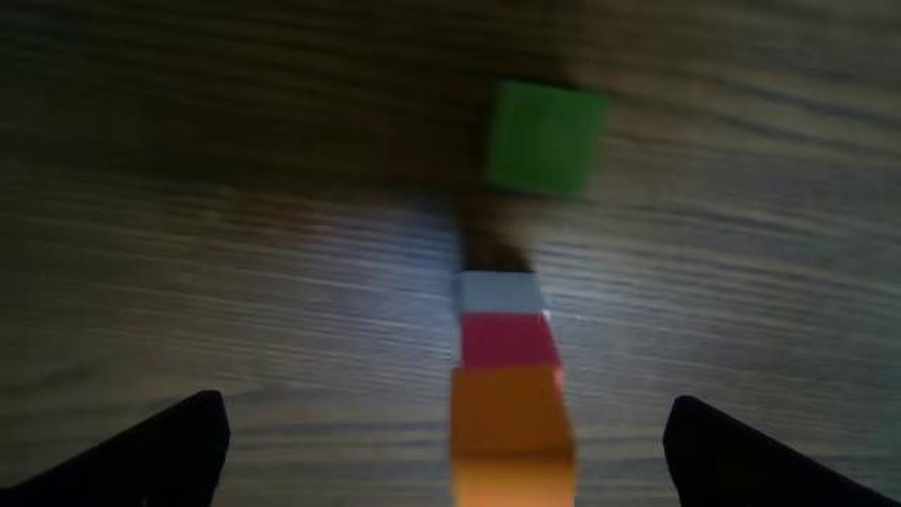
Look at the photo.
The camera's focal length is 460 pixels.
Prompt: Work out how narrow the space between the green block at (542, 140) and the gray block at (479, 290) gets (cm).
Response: 3.4 cm

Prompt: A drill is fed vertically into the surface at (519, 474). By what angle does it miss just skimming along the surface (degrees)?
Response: 70°

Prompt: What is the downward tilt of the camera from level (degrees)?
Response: 68°

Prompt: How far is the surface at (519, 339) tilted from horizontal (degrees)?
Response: 88°

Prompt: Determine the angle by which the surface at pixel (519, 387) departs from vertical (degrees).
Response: 5°

